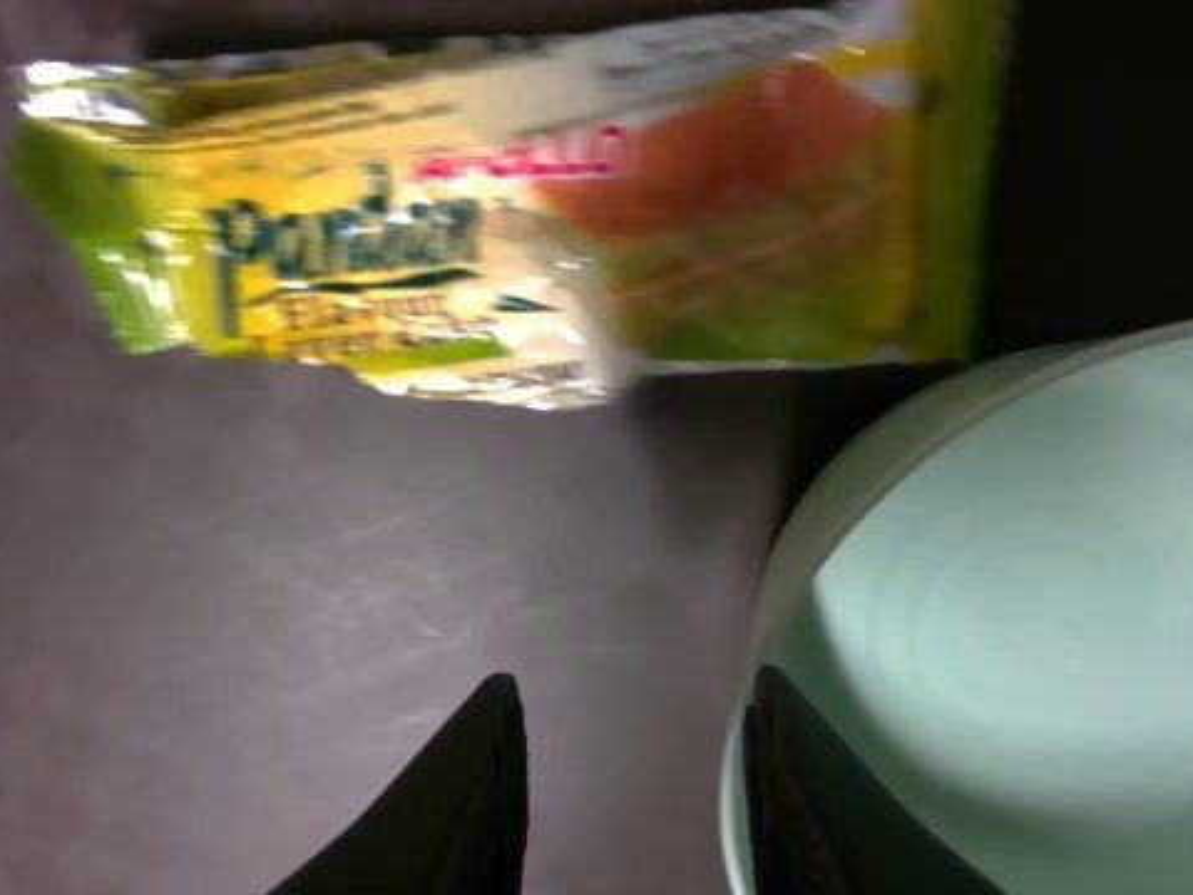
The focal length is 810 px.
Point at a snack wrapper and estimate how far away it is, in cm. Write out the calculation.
Location: (490, 220)
Endpoints: (75, 251), (982, 183)
Size in pixels = √((982 - 75)² + (251 - 183)²) = 910 px
True size ≈ 13.2 cm
Depth = focal length × true size / size in pixels = 810 × 13.2 / 910 = 11.7 cm
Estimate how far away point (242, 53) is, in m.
0.121
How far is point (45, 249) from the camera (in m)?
0.130
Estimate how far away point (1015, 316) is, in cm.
13.2
